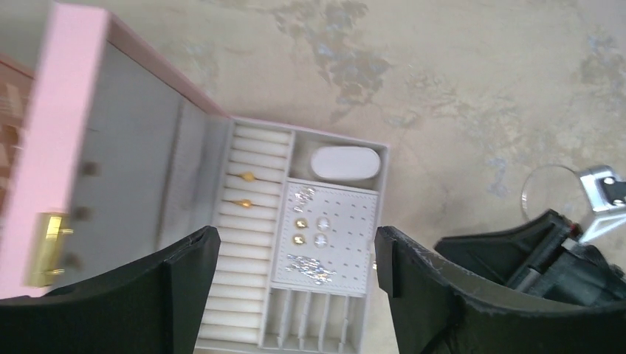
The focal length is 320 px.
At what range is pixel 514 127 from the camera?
17.68 inches

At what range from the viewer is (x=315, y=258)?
32.1cm

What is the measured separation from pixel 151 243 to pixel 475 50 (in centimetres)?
47.1

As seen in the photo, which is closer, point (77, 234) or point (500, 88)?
point (77, 234)

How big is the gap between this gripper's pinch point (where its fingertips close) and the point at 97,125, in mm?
132

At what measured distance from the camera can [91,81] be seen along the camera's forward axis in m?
0.14

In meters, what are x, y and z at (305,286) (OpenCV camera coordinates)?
(-0.012, 0.106, 0.317)

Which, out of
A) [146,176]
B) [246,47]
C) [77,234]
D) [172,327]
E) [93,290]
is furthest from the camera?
[246,47]

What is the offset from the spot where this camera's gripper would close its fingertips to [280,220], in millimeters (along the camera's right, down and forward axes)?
(-30, 16, 173)

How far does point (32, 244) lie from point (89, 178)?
0.05 meters

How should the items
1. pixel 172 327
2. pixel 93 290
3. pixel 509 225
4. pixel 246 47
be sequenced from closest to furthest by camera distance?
pixel 93 290 < pixel 172 327 < pixel 246 47 < pixel 509 225

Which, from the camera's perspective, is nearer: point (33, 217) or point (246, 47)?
point (33, 217)

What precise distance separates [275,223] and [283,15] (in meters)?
0.28

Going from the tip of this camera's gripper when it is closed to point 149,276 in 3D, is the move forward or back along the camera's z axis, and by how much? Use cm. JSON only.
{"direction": "back", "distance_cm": 6.3}

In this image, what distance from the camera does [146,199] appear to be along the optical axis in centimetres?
23.3

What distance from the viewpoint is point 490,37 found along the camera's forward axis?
454mm

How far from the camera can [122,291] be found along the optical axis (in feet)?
0.24

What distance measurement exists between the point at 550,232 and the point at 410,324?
0.848 feet

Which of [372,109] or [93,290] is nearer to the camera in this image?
[93,290]

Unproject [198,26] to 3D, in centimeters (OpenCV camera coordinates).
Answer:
(-15.0, -19.4, 39.9)

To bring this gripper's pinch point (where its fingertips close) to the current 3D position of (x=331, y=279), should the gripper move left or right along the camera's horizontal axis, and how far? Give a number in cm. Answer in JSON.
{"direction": "right", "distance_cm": 2.2}

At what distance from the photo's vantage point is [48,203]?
139mm

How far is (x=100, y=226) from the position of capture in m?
0.19

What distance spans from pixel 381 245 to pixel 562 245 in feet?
0.78

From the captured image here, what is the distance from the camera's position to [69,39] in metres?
0.15

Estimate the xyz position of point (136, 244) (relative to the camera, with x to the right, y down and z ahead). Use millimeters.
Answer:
(-131, 47, 227)

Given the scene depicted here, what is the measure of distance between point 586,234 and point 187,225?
363mm
